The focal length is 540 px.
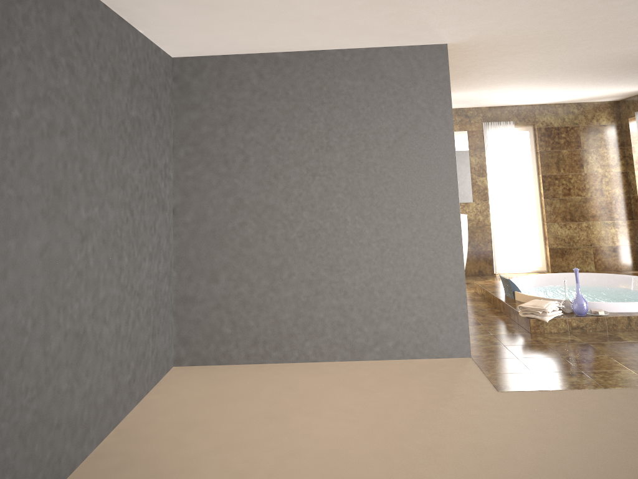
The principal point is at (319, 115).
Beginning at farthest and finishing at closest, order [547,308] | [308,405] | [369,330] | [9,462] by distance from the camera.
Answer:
[547,308] > [369,330] > [308,405] > [9,462]

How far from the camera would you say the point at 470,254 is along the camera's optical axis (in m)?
7.96

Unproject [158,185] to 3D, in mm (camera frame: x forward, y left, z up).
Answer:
(4094, 1220, -532)

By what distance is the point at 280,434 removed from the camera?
9.77 feet

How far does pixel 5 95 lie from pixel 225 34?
75.9 inches

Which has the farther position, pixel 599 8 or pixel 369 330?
pixel 369 330

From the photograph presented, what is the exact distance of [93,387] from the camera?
115 inches

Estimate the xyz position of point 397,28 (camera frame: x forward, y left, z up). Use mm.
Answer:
(4026, -589, 651)

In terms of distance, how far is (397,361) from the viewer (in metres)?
4.15

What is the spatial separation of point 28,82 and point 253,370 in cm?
277

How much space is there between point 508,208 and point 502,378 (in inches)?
182

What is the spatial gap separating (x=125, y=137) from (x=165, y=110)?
33.9 inches

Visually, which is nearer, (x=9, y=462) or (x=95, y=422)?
(x=9, y=462)

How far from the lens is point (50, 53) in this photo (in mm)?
2626

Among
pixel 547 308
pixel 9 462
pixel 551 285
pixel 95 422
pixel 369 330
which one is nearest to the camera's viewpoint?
pixel 9 462

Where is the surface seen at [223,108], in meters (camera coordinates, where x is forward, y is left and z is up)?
(4.52, 0.80, 0.06)

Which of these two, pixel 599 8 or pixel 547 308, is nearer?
pixel 599 8

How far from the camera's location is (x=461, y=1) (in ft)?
11.5

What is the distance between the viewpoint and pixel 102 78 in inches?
126

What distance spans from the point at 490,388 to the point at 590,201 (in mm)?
5364

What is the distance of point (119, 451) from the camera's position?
2848 mm

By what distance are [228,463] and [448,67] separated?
3187 mm

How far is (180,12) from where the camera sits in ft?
11.5
